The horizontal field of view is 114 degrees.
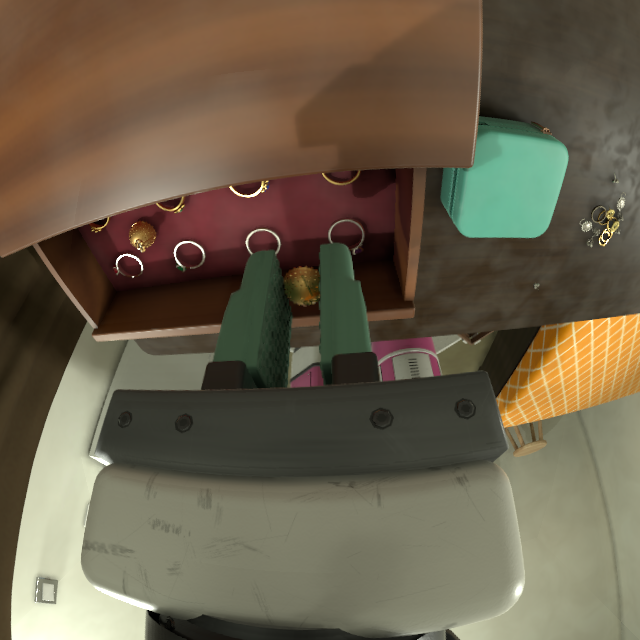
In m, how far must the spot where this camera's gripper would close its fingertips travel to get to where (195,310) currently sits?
0.081

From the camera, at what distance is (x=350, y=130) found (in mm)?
85

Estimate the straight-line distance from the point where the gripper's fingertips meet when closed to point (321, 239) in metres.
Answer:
0.054

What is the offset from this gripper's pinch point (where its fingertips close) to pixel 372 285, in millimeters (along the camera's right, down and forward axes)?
(35, -4, 42)

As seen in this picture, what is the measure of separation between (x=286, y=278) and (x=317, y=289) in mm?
13

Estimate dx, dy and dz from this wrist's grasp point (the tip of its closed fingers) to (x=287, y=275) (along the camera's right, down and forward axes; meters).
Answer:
(-0.007, -0.003, -0.004)

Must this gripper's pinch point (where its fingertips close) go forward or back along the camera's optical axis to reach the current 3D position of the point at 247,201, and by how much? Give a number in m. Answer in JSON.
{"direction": "forward", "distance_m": 0.025}

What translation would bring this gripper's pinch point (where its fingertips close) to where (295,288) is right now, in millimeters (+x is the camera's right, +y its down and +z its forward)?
(-3, 3, -8)

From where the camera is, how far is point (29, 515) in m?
0.506

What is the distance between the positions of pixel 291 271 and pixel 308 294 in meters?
0.012

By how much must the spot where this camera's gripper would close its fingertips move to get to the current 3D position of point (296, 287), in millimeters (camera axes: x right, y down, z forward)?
(-3, 2, -8)

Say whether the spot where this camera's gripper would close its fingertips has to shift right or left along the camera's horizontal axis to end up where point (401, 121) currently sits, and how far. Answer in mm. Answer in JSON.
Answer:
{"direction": "right", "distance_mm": 31}

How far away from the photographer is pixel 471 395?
0.203ft

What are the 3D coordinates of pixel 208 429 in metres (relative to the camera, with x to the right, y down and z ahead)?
(-0.024, 0.024, 0.064)

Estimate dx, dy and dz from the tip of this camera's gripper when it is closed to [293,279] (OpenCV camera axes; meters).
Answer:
(-0.004, -0.001, -0.007)

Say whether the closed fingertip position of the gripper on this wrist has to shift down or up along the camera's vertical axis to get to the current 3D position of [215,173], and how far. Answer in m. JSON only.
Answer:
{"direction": "up", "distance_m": 0.034}

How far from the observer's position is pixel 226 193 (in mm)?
151

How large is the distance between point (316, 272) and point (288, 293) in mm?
14

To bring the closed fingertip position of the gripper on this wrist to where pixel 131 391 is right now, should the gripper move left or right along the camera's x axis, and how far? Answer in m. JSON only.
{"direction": "left", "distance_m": 0.043}

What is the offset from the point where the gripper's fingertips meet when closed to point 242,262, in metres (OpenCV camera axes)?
(-0.040, -0.019, 0.055)
